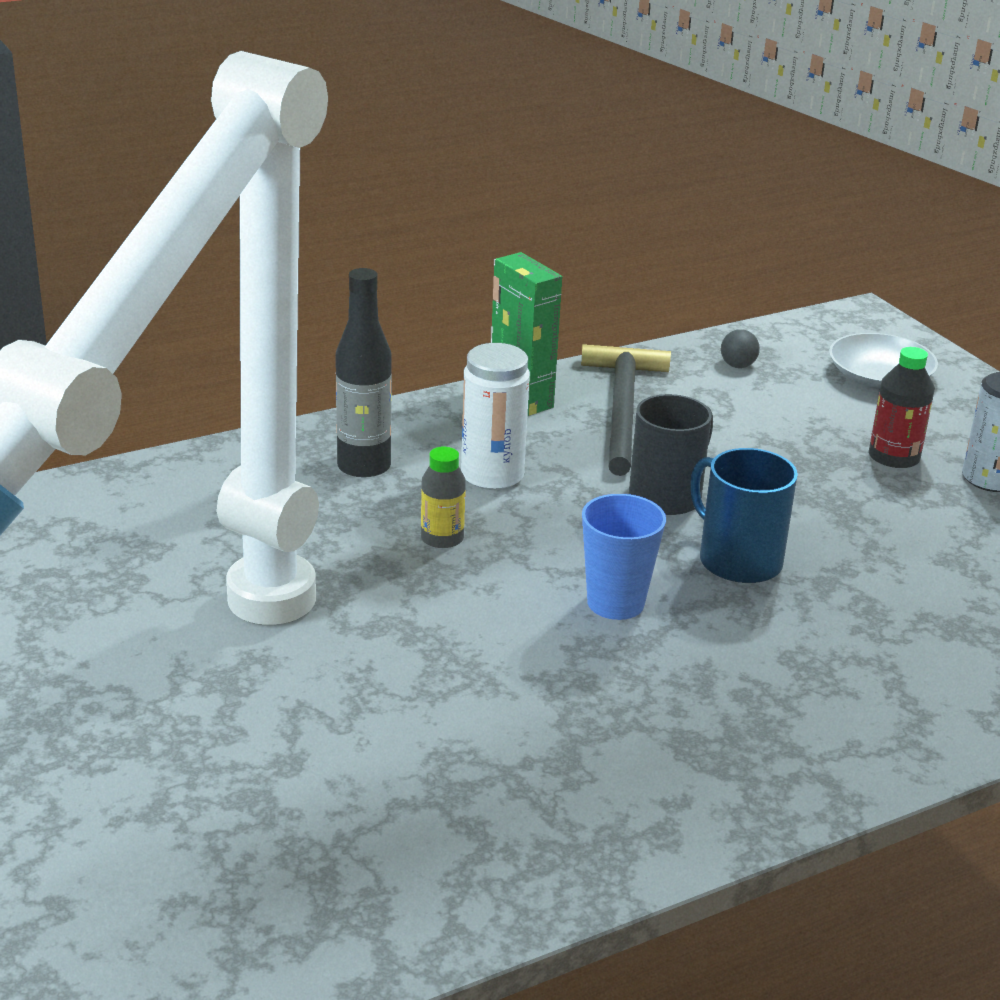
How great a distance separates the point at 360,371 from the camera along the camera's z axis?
1.756m

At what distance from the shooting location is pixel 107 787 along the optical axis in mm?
1388

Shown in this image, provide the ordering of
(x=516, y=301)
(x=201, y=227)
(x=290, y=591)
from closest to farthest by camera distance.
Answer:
(x=201, y=227) → (x=290, y=591) → (x=516, y=301)

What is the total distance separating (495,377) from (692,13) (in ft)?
12.404

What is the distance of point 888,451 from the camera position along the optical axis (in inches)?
74.08

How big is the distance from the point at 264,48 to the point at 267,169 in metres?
4.140

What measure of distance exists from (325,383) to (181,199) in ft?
7.041

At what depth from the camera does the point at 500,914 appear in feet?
4.211

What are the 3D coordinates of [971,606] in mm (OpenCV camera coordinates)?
(474, 107, 1661)

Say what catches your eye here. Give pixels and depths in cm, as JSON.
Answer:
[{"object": "ball", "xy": [740, 348], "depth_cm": 205.2}, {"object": "bowl", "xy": [873, 356], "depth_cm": 211.2}]

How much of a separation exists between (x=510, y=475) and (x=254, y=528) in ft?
1.189

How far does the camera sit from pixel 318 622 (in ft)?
5.234

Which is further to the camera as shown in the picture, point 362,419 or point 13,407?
point 362,419

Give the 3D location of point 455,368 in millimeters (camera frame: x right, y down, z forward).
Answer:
(-94, -277, 3486)

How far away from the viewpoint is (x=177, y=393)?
131.74 inches

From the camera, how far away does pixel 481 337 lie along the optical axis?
11.857ft

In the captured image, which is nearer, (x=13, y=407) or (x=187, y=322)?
(x=13, y=407)

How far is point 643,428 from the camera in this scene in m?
1.748
